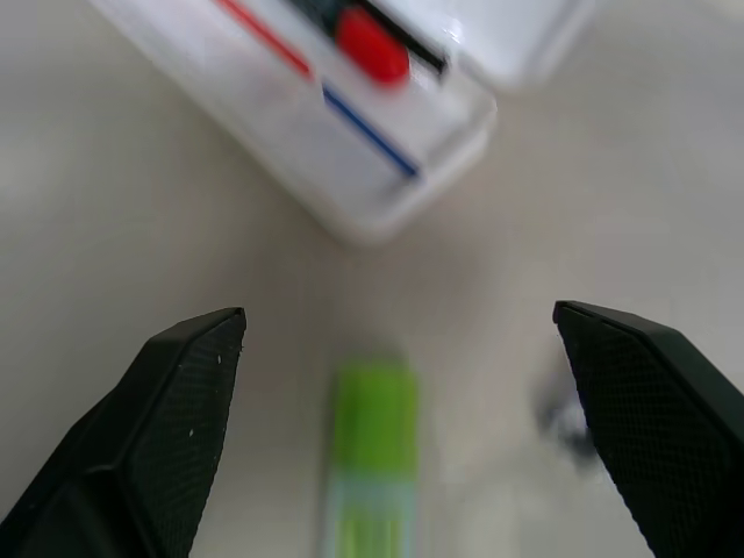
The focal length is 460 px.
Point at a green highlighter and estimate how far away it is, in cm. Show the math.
Position in the image: (373, 452)
Edge pixels: (329, 457), (418, 461)
Size in the image = sqrt((418 - 329)^2 + (461 - 457)^2) = 89 px
Actual size: about 2.9 cm
Depth = focal length * actual size / size in the image = 460 * 2.9 / 89 = 15.0 cm
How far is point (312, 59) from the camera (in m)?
0.20
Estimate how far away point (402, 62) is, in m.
0.20
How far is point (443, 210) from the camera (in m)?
0.18
